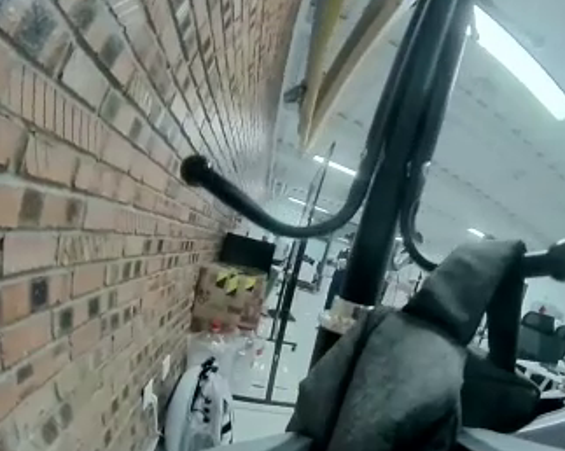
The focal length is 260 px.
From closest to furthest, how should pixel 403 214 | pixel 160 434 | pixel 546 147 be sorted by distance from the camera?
pixel 403 214 < pixel 160 434 < pixel 546 147

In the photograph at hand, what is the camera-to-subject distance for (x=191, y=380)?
42.16 inches

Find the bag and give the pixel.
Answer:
(390,427)

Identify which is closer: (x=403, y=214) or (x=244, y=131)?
(x=403, y=214)

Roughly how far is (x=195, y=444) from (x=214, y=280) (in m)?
0.882

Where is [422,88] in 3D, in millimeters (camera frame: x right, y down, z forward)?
(100, -117, 192)

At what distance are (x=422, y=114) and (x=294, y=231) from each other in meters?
0.133

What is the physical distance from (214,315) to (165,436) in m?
0.727

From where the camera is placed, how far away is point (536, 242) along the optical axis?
343.0 centimetres

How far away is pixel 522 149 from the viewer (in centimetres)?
220.2

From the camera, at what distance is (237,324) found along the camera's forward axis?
1595mm

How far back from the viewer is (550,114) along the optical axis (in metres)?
1.588

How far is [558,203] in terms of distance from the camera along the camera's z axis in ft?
8.205

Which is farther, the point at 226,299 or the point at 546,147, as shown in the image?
the point at 546,147

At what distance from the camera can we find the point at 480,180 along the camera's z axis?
327.9cm

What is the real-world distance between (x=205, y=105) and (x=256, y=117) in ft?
3.471

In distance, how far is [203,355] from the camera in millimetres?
1483

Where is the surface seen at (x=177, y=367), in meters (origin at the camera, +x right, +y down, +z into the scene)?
(-0.617, 0.719, 1.346)
